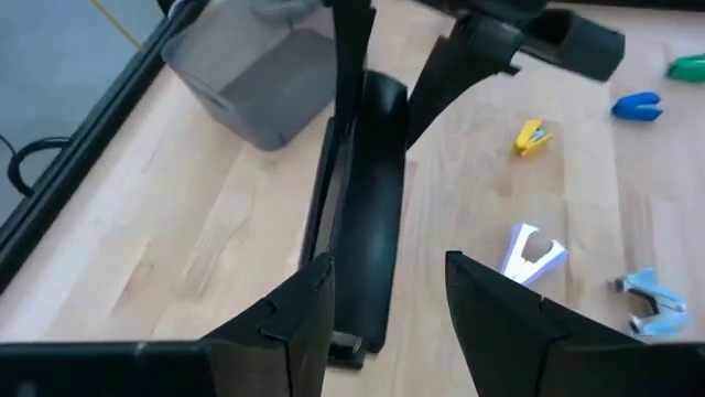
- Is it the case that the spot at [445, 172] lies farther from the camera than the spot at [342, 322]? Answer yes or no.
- Yes.
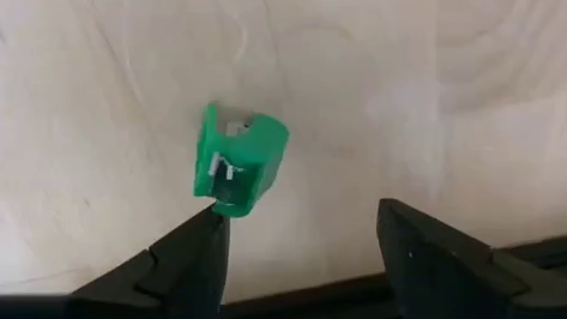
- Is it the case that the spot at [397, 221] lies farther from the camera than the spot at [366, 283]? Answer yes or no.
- No.
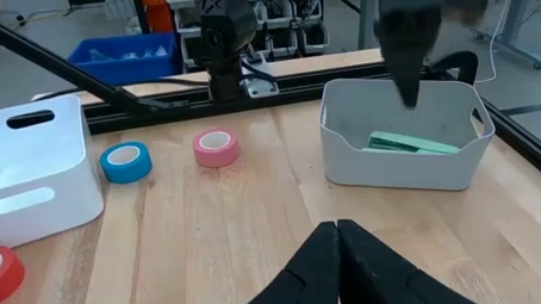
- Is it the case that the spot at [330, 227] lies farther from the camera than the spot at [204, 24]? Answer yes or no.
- No.
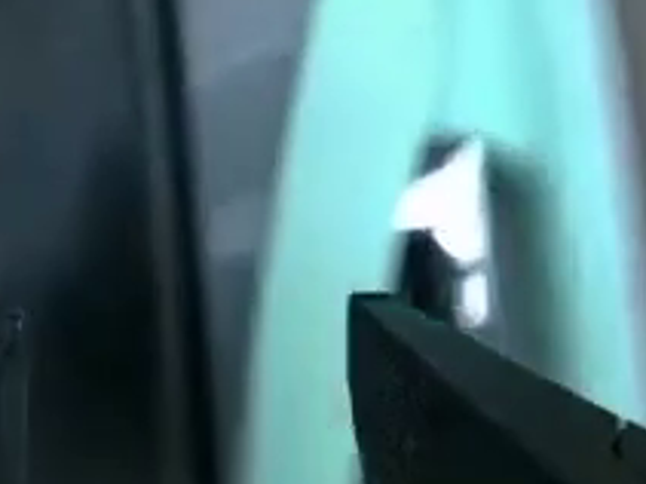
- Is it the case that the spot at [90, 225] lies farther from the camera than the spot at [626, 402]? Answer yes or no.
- No.
